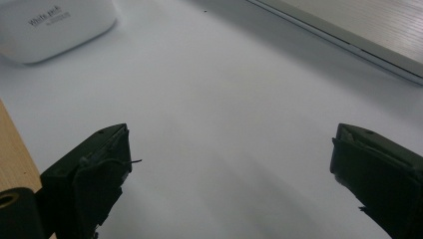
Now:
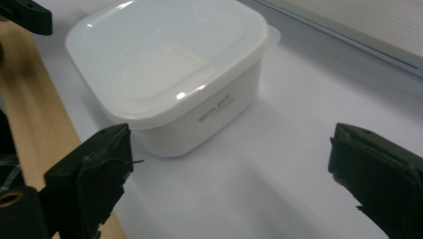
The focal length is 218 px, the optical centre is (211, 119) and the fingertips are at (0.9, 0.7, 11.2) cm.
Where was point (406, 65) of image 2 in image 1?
[340, 41]
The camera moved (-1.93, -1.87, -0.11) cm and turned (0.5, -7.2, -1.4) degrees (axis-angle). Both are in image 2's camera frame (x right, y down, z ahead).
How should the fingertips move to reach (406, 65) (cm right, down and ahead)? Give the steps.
Same point in image 1: (340, 41)
Lens distortion: small
With the camera's turn undone = (340, 41) rotated by (-0.5, 7.2, 1.4) degrees = (382, 40)
Parallax in y = 40 − 65 = -25 px
Pixels from centre = 40 − 119 = -79 px
Depth = (focal length × move down − pixels from centre × move ahead) ÷ parallax = (218 × (-1.87) − (-79) × (-0.11)) ÷ (-25) = (-407.66 − 8.69) ÷ (-25) = -416.35 ÷ (-25) = 16.7 cm
Right of the camera ≈ 15.1 cm
Down from the camera ≈ -4.2 cm
Offset = (right, down, depth) − fingertips = (15.1, -4.2, 16.7) − (0.9, 0.7, 11.2) = (14.2, -4.9, 5.5) cm
Between the fingers? no
